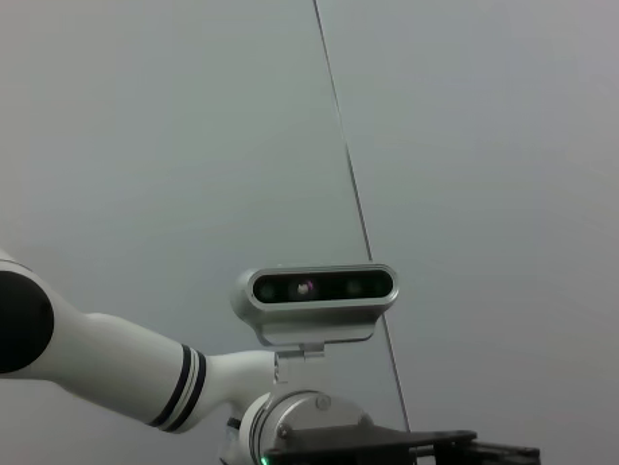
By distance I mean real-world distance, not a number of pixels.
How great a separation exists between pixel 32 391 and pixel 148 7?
1.182 feet

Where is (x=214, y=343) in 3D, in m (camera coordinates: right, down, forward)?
(-0.085, 0.099, 0.728)

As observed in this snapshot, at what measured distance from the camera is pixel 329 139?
2.474ft

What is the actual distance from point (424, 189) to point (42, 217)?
13.67 inches

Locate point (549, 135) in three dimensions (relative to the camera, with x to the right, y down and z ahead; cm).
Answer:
(22.5, -9.1, 77.0)

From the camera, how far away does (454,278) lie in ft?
2.462

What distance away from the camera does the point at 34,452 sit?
2.323 feet

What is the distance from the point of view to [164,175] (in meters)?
0.738

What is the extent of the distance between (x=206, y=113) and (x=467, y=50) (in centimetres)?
25.3

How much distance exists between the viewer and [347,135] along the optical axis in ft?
2.480

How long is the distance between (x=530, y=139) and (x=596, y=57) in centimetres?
10.3

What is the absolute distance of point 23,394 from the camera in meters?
0.711

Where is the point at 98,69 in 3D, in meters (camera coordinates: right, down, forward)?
(-0.192, -0.149, 0.741)

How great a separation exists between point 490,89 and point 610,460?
354 millimetres

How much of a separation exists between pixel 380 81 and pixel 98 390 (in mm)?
411

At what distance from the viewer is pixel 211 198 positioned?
2.427 feet

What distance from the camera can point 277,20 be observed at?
2.496 feet

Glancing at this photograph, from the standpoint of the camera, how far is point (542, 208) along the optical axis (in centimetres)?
76.2
